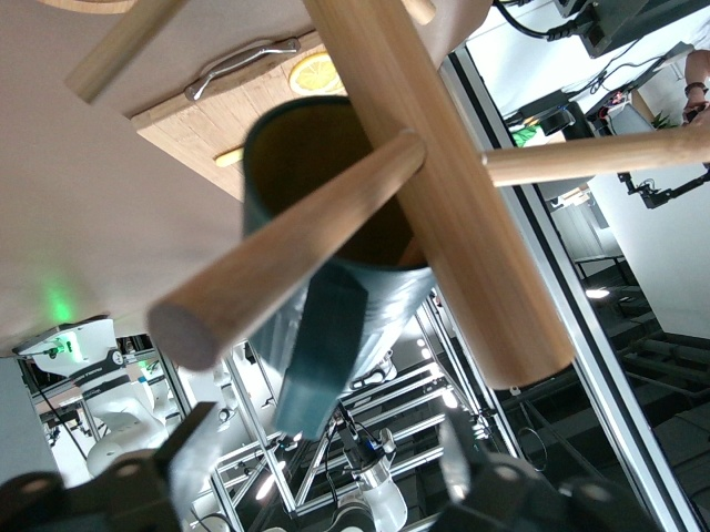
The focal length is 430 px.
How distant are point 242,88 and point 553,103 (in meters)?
0.891

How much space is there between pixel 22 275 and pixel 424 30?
0.672 m

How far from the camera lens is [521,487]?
0.103 metres

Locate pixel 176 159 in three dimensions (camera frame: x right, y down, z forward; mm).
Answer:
(-209, -129, 493)

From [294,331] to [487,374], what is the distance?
2.21 inches

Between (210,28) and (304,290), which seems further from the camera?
(210,28)

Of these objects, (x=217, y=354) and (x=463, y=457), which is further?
(x=463, y=457)

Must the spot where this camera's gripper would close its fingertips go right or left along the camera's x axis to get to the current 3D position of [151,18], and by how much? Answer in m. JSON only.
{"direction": "left", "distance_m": 0.052}

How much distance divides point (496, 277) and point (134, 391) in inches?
48.93

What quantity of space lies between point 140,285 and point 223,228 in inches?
11.69

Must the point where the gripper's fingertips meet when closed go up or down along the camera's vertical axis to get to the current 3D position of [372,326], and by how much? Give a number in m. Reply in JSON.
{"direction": "up", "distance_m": 0.044}

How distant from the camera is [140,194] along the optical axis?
569mm

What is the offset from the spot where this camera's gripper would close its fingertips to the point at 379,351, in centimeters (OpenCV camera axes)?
(1.8, -3.2, -0.5)

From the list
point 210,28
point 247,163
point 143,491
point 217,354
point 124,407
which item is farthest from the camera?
point 124,407

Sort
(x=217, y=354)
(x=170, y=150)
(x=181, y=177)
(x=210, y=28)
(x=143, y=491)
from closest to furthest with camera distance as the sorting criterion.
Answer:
1. (x=217, y=354)
2. (x=143, y=491)
3. (x=210, y=28)
4. (x=170, y=150)
5. (x=181, y=177)

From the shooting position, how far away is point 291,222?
2.78 inches

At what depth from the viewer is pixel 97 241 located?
64.9 cm

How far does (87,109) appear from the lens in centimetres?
37.5

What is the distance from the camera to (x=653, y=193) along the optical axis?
4.629ft

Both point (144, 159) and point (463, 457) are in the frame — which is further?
point (144, 159)

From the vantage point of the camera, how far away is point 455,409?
0.477 ft

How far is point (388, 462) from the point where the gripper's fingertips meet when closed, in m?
1.039

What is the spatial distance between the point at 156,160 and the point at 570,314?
0.538m

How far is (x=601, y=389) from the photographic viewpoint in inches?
21.07

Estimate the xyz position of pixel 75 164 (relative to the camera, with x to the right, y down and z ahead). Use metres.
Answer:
(-0.294, -0.110, 0.443)

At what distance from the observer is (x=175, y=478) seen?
117 mm

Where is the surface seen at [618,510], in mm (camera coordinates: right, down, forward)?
(57, 53, 93)
